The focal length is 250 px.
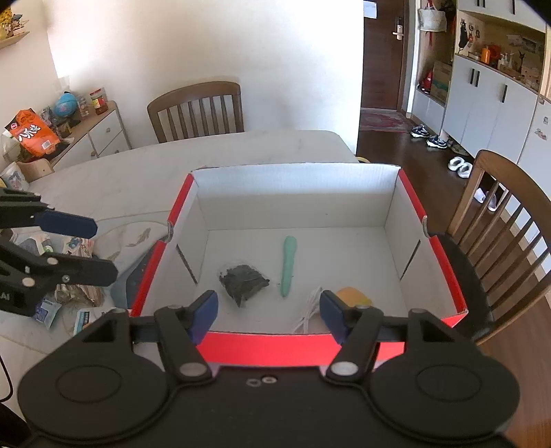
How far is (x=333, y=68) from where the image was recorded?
1028mm

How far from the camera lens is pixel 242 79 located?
1075 millimetres

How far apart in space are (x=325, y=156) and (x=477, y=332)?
629mm

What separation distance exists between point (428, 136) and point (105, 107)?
273.5 centimetres

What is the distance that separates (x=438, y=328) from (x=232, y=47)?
1284mm

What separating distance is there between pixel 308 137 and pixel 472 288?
2.173ft

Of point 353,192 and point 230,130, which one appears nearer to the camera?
point 353,192

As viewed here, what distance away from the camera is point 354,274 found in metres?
0.32

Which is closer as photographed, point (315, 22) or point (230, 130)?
point (315, 22)

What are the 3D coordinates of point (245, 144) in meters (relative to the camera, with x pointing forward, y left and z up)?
(0.592, 0.057, 0.220)

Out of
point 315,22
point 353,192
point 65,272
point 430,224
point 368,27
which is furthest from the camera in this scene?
point 368,27

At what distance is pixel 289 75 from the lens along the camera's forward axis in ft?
3.50

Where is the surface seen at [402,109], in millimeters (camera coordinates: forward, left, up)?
(2548, -1619, 1537)

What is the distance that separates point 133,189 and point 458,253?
0.96 meters

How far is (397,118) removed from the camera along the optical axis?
8.153ft

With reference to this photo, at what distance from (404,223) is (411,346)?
26.6cm

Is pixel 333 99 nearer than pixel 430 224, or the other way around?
pixel 333 99

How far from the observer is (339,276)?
321 millimetres

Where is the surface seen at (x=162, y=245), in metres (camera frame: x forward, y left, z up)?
(0.242, 0.107, -0.010)

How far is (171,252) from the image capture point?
0.848 feet

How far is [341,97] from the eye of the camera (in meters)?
1.14

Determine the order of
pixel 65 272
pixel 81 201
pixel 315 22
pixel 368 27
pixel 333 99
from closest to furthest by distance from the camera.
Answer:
1. pixel 65 272
2. pixel 81 201
3. pixel 315 22
4. pixel 333 99
5. pixel 368 27

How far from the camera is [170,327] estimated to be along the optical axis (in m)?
0.08
